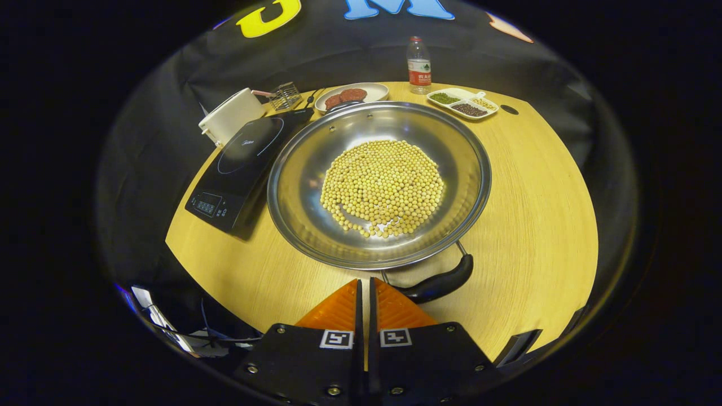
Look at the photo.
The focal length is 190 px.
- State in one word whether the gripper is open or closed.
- Closed
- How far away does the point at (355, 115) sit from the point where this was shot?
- 25.5 centimeters.
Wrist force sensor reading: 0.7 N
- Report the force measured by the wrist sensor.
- 0.7 N
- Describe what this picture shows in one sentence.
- A gripper with orange fingers faces a large metal pan of round, pale yellow beans on a wooden table, with a black cooktop, a bottle and dishes of food around it.
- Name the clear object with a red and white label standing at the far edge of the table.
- A plastic bottle
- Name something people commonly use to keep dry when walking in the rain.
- An umbrella
